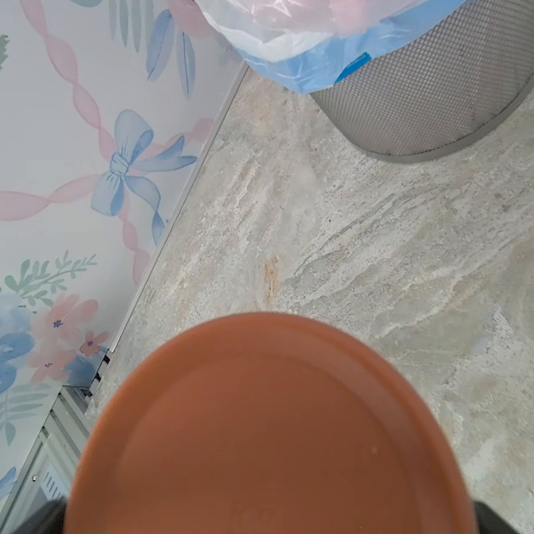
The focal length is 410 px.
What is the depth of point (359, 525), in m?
0.07
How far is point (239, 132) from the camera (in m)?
0.57
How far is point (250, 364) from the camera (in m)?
0.08
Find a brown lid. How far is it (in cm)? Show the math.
Location: (269, 514)
Edge pixels: (74, 483), (462, 483)
Apparent size = 462 − 74 = 388 px
True size ≈ 7.5 cm
Distance = focal length × true size ÷ apparent size = 410 × 7.5 ÷ 388 = 7.9 cm
